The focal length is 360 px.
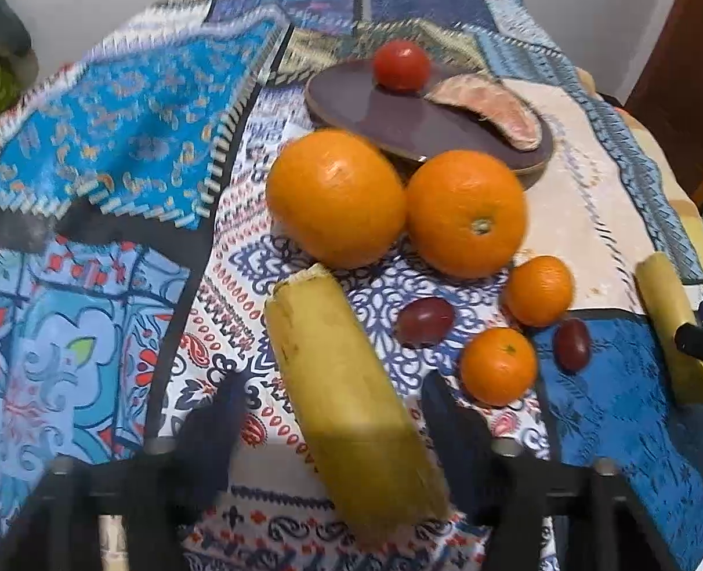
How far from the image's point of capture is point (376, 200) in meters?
0.14

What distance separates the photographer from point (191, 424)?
79 mm

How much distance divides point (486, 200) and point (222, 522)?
0.542 ft

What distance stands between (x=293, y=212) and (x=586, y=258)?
18.6 cm

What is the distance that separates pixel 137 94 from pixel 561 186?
331 mm

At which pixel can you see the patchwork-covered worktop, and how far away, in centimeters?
(101,144), 18.8 centimeters

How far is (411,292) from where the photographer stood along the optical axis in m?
0.17

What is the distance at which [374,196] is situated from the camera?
0.460ft

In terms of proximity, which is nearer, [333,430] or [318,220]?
[333,430]

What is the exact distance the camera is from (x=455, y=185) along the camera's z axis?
0.487 ft

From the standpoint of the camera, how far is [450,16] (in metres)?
0.38

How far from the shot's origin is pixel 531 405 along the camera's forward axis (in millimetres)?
143

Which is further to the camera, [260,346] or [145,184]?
[145,184]

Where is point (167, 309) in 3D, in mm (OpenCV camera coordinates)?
(-80, 10, 141)

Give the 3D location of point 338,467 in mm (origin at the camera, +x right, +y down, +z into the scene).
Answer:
(-4, 59, 106)

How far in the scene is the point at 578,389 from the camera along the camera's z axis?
148 millimetres

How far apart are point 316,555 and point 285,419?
0.06 metres

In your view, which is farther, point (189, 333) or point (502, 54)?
point (502, 54)
